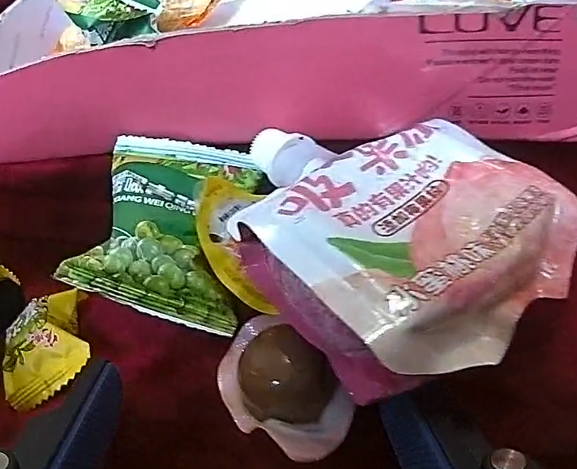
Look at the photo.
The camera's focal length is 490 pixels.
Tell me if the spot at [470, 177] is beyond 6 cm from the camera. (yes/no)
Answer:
yes
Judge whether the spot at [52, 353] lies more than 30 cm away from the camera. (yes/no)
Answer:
no
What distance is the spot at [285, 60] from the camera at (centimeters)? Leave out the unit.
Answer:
14.1
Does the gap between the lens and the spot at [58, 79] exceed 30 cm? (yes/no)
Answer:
no
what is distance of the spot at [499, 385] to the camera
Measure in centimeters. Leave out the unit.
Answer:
10.2
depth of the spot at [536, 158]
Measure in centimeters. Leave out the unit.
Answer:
14.9
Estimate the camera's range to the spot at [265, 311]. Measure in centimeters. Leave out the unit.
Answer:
13.3
